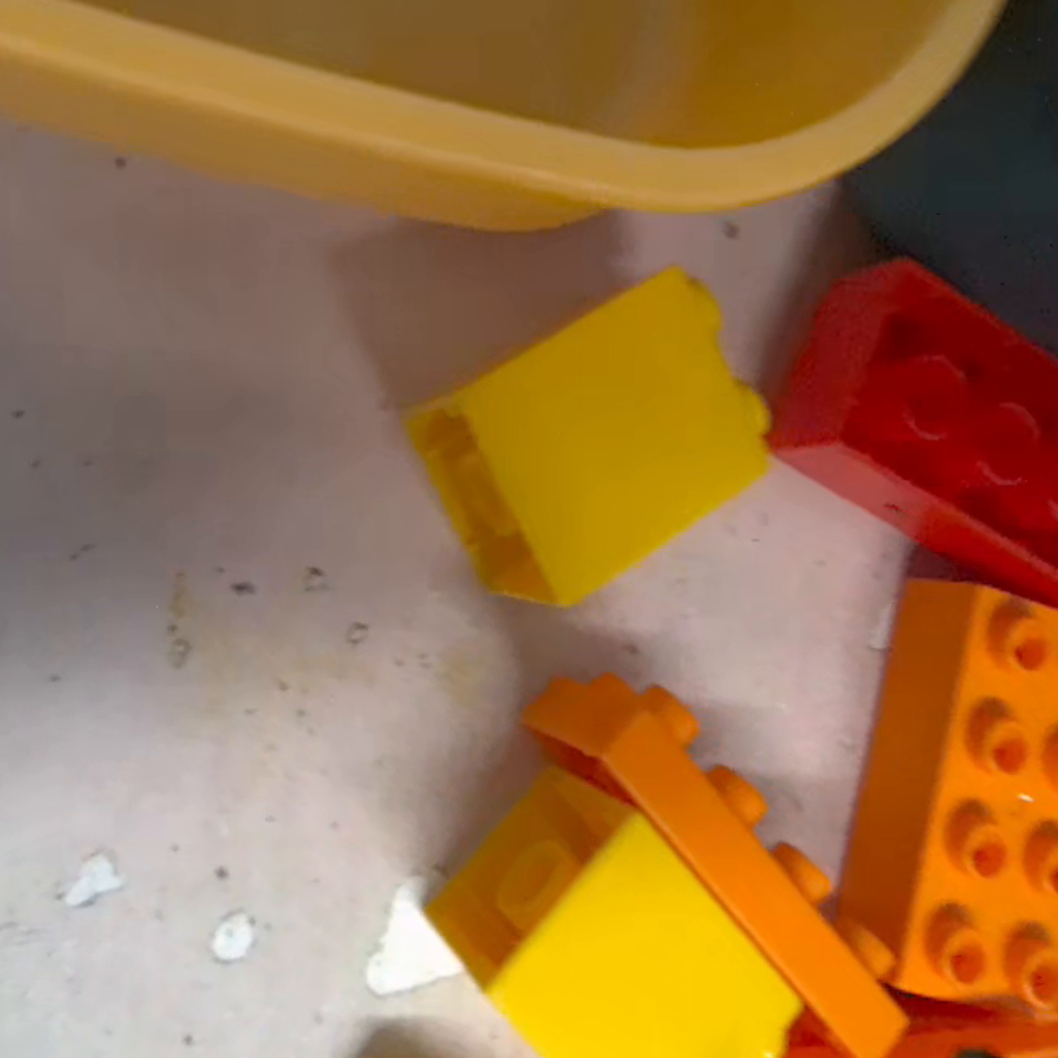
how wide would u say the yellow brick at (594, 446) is The yellow brick at (594, 446): about 3 cm.
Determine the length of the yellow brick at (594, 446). Approximately 5 cm.
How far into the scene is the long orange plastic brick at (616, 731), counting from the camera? 16 cm, roughly.
